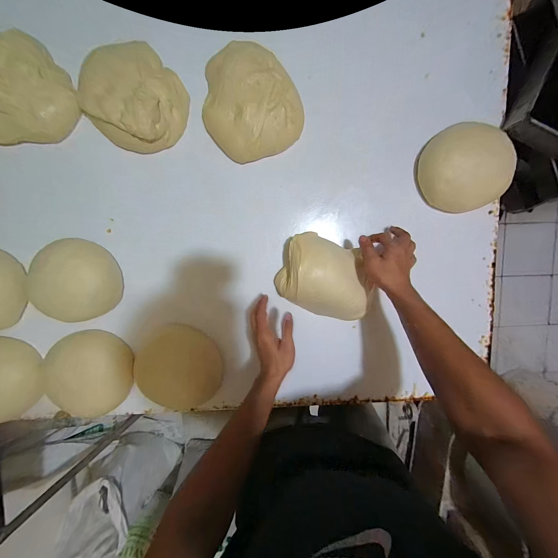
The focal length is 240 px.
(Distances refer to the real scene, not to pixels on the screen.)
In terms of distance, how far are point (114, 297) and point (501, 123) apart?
3.052 ft

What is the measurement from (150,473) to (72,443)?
15.76 inches

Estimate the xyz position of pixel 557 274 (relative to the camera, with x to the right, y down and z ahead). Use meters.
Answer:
(1.599, -0.027, 1.381)

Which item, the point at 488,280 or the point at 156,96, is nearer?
the point at 156,96

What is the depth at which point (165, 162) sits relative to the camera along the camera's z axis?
2.243 feet

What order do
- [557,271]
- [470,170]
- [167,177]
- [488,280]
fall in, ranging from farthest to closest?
1. [557,271]
2. [167,177]
3. [488,280]
4. [470,170]

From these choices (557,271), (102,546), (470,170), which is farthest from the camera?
(557,271)

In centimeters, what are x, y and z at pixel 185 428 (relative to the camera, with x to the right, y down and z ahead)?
(-54.4, 86.7, 139.7)

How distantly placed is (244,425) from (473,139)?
0.679 metres

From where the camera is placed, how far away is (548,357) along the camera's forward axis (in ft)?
4.973

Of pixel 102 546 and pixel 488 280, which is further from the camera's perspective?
pixel 102 546

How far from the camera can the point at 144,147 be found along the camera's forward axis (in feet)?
1.618

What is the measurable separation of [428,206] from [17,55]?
86.1cm

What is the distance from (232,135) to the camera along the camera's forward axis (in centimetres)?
48.4

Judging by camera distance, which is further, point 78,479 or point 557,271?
point 557,271

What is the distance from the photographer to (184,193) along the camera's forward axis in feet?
2.430

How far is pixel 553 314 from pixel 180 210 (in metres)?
2.087

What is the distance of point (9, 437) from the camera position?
0.925m

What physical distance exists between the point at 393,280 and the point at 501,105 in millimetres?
477

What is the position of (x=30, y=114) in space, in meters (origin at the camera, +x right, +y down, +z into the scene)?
(-0.505, -0.334, 0.488)

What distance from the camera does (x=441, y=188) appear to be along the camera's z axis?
20.21 inches

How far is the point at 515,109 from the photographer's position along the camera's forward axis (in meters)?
0.506

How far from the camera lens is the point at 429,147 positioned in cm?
50.8
